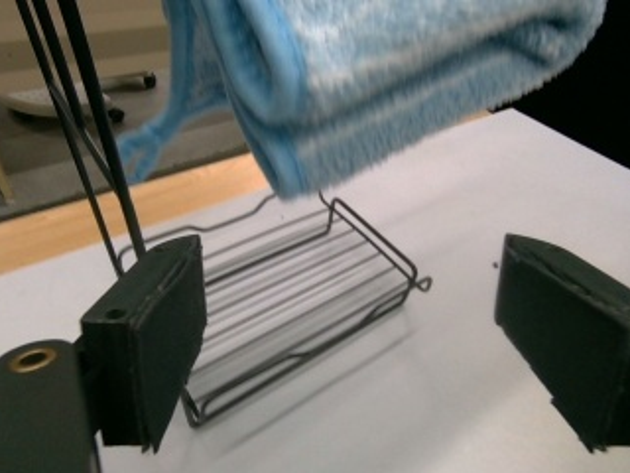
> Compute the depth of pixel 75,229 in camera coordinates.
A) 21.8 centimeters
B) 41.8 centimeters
B)
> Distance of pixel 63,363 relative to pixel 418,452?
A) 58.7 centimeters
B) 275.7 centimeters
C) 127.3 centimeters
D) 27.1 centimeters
D)
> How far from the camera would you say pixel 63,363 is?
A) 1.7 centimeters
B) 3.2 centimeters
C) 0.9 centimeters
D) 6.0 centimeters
D)
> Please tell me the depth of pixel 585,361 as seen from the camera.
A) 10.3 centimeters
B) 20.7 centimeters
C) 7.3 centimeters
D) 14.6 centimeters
C)
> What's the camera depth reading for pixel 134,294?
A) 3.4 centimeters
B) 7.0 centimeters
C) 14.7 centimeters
B)
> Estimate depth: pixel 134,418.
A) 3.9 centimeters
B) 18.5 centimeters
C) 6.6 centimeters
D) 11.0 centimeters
C)
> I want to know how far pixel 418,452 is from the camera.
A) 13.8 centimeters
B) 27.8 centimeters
B)
